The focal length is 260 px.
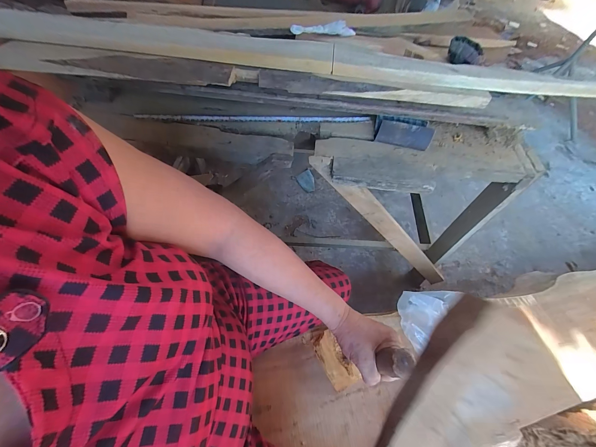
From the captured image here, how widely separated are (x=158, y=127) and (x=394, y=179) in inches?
18.66

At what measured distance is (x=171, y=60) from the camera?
45.5 centimetres

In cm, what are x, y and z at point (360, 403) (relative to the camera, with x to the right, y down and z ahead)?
(11.9, 34.5, 49.3)

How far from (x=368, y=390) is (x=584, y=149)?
2.280 metres

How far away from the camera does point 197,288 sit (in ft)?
0.764

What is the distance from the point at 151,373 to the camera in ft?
0.591

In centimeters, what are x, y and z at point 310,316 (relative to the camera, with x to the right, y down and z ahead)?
(2.4, 18.1, 50.1)

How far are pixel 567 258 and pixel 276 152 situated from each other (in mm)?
1449

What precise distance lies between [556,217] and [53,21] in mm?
1978

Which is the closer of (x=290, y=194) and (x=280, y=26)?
(x=280, y=26)

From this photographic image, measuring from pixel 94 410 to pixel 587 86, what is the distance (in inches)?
28.63

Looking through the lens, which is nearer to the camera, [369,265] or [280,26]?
[280,26]

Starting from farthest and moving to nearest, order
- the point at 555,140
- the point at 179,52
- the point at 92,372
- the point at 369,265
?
the point at 555,140 → the point at 369,265 → the point at 179,52 → the point at 92,372

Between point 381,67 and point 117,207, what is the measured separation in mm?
440

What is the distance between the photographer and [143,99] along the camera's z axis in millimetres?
543

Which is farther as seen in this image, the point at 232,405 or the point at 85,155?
the point at 232,405

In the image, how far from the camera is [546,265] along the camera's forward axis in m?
1.118

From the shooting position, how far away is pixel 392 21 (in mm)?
546

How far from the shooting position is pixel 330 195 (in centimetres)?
124.3

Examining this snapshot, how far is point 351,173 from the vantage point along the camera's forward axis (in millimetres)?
472

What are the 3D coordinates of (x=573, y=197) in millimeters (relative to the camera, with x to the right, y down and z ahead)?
(1521, -142, 1421)

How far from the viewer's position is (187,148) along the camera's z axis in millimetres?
495

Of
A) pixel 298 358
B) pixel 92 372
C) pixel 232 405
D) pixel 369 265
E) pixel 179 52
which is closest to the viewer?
pixel 92 372
